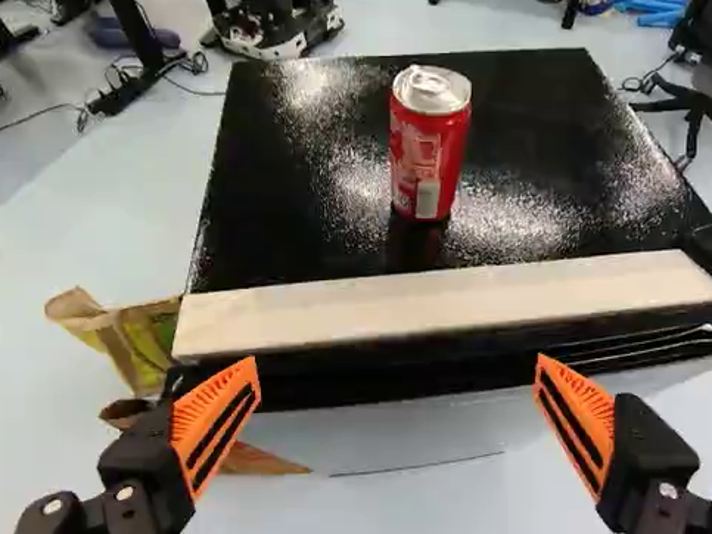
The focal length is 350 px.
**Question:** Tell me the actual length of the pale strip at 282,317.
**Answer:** 0.42 meters

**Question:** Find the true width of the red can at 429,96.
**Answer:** 0.05 meters

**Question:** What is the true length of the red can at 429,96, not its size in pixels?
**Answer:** 0.11 meters

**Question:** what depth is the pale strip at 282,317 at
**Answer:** 0.26 meters

